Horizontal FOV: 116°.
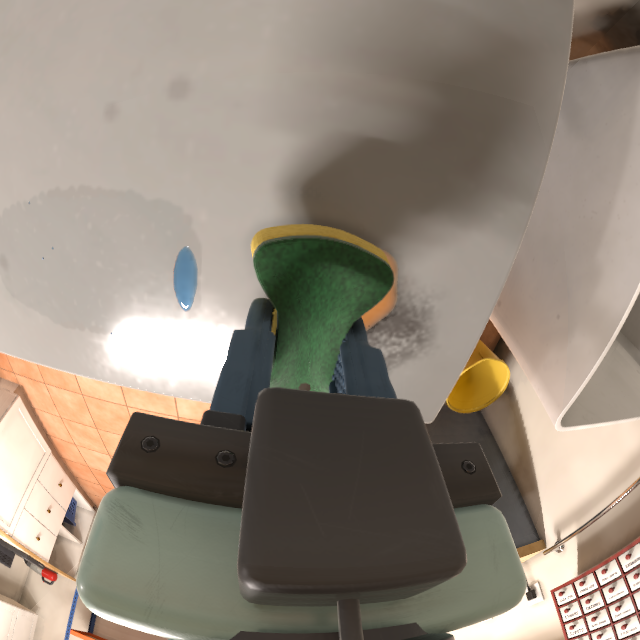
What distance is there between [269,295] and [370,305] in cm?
4.2

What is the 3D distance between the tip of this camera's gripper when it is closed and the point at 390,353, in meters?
0.09

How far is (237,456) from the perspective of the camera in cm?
6.4

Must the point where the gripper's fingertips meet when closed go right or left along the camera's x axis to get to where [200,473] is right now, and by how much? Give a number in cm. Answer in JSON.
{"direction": "left", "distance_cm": 1.7}

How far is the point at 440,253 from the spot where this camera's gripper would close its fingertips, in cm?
9.5

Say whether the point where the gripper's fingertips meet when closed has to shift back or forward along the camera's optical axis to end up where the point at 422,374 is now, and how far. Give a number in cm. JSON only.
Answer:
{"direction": "forward", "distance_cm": 7.2}

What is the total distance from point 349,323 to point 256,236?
56mm

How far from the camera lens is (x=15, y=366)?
50.34 inches

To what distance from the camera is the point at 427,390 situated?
0.24 metres

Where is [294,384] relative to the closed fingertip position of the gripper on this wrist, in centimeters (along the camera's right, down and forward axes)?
(-0.5, 2.9, -0.1)

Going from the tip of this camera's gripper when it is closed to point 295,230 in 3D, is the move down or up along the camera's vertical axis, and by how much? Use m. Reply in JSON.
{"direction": "up", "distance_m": 0.042}

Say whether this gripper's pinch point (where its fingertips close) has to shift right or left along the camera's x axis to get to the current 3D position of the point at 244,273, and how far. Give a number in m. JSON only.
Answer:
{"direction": "left", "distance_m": 0.036}

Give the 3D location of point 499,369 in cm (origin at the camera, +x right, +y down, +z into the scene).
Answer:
(72.8, 20.1, 112.9)

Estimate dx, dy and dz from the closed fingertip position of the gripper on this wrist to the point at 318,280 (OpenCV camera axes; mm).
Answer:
(8, -20, -30)

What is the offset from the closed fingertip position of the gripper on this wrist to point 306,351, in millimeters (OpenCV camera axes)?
(2, 11, -12)

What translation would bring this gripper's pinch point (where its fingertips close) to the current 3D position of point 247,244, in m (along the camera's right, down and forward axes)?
(-0.033, -0.047, 0.014)

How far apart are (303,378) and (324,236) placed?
0.07 meters

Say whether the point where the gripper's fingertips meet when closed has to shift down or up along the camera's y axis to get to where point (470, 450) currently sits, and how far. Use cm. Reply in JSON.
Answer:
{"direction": "down", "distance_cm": 3.2}

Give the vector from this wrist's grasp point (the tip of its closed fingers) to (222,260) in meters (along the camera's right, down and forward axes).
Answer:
(-0.049, -0.039, 0.018)

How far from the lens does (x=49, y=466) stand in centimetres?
154.1
